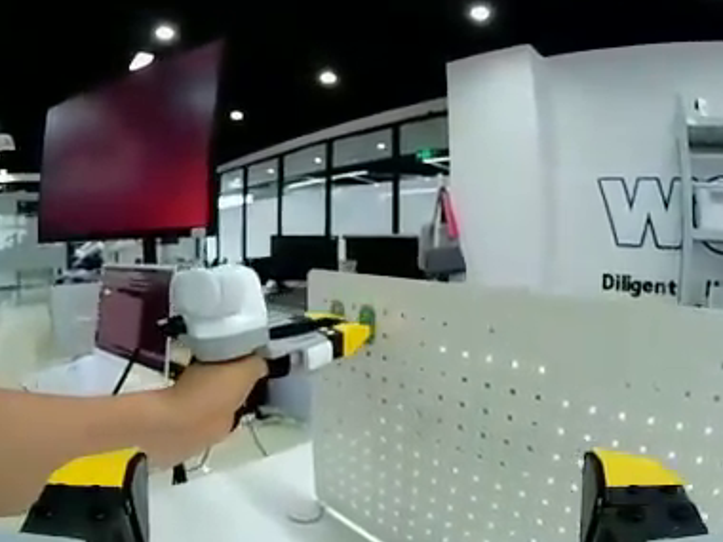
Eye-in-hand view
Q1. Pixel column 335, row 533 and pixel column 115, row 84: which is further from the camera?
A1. pixel column 115, row 84

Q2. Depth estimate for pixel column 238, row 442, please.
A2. 7.1 feet

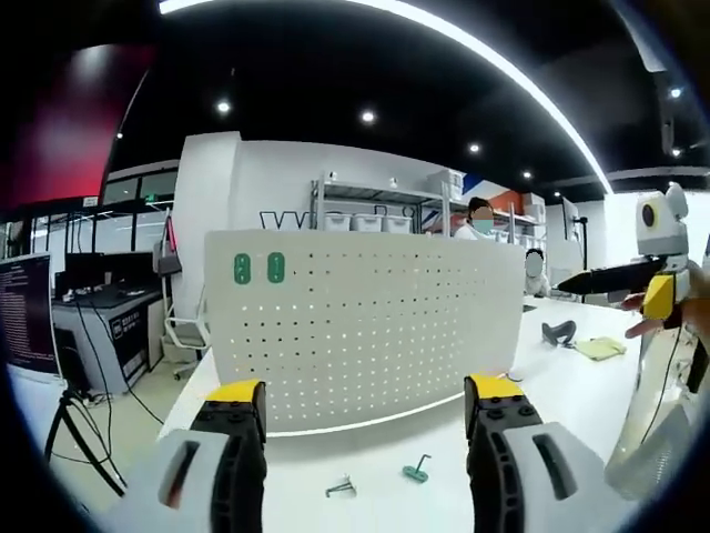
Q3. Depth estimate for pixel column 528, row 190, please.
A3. 13.0 feet

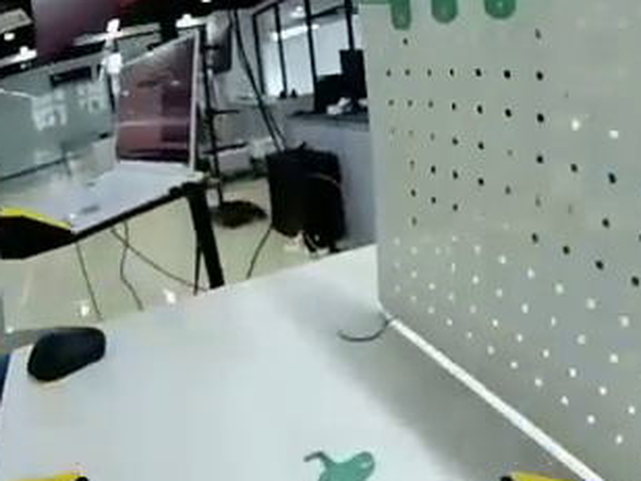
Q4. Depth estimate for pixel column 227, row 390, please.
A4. 1.2 feet

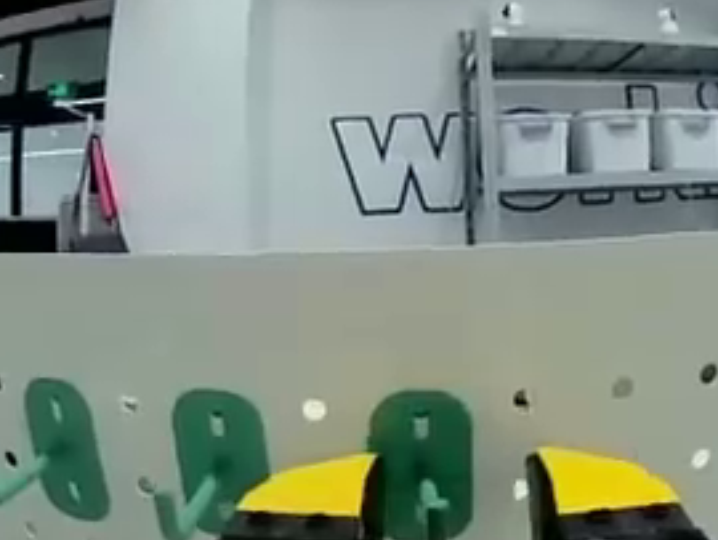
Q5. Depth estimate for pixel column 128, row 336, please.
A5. 0.5 feet

